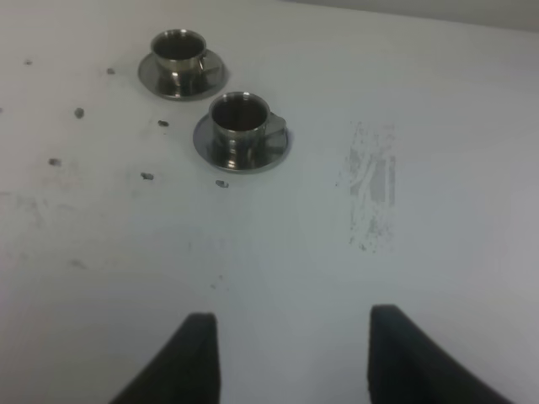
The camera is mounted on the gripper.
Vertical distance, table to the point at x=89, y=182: 0.0 centimeters
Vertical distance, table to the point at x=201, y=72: 1.9 centimeters
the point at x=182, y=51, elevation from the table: 2.8 centimeters
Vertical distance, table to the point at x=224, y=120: 3.1 centimeters
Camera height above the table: 35.6 centimeters
